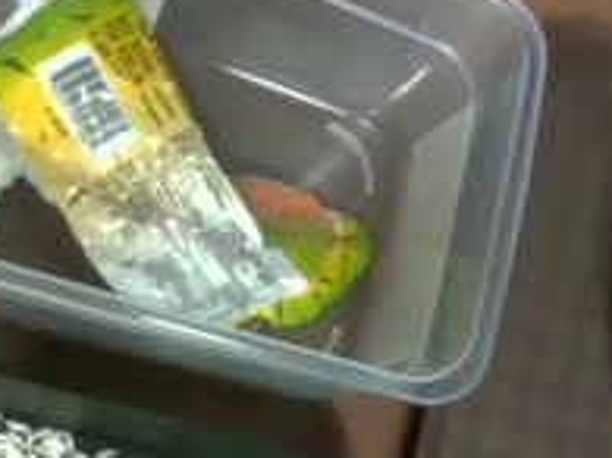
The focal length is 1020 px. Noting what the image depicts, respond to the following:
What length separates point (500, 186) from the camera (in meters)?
0.31

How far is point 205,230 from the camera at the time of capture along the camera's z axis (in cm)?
33.2

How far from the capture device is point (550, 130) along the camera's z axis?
43.4 centimetres

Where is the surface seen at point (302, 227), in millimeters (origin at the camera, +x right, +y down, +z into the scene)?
(-1, 0, 352)

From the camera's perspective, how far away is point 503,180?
0.31m

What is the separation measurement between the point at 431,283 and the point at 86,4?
0.456 feet

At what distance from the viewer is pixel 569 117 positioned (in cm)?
43.8

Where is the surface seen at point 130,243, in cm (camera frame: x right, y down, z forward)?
(-5.6, 0.5, 33.2)

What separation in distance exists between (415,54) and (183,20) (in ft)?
0.27

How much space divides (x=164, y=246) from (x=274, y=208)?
0.04 meters

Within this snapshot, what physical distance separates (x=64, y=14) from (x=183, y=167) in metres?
0.06

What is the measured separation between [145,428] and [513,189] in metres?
0.15

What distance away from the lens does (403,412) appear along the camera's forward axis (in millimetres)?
382

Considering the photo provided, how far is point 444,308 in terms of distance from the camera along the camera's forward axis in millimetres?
316

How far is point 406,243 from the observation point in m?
0.38

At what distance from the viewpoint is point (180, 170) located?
327mm

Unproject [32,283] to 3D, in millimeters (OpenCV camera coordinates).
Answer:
(-74, 15, 281)

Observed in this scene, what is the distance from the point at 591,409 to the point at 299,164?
0.15m
